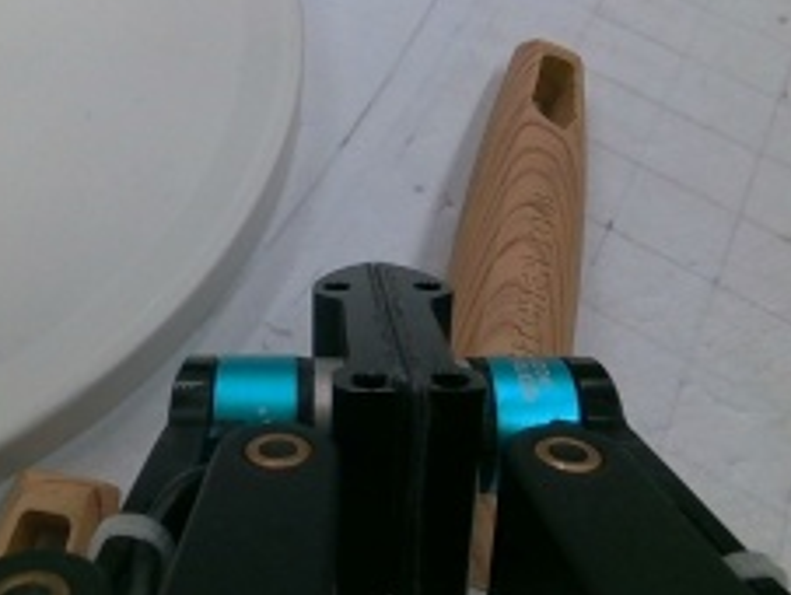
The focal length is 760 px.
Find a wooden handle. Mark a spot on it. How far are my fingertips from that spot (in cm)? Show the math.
Where the fingertips would meet: at (366, 343), depth ≈ 11.4 cm
Wooden handle: at (519, 232), depth ≈ 13.0 cm
Forward = object depth − fingertip depth = 13.0 − 11.4 = 1.6 cm
Right of the fingertips ≈ 2.8 cm
Down from the fingertips ≈ -1.8 cm
Total distance = √(forward² + right² + down²) = √(1.6² + 2.8² + (-1.8)²) = 3.7 cm
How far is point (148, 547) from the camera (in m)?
0.065
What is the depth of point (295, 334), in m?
0.139
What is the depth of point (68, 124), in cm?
14.2
